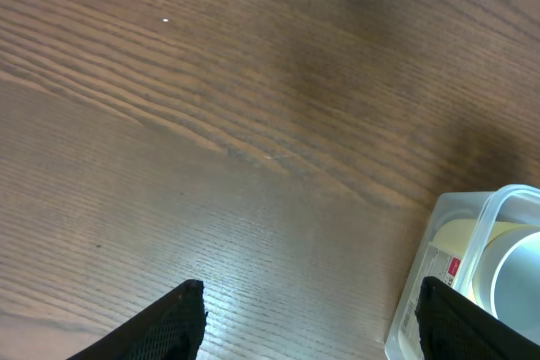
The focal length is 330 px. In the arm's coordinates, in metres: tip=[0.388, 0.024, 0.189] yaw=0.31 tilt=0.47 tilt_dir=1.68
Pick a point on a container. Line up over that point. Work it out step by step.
Container: pixel (485, 214)
Where the gripper would land: (281, 218)
Error right in the picture ≈ 0.129 m
Error up in the picture ≈ 0.012 m
Picture right, in the arm's axes = (cos(yaw), sin(yaw)) = (cos(0.31), sin(0.31)) = (0.952, 0.305)
Picture up, in the arm's axes = (-sin(yaw), cos(yaw)) = (-0.305, 0.952)
Move = error right × picture right + error up × picture up = 0.129 × (0.952, 0.305) + 0.012 × (-0.305, 0.952) = (0.119, 0.051) m
New position = tip + move = (0.388, 0.024) + (0.119, 0.051) = (0.507, 0.075) m
Distance to move = √(0.119² + 0.051²) = 0.129 m
Lined up before moving (within 0.02 m)? 0.129 ≥ 0.02, so no
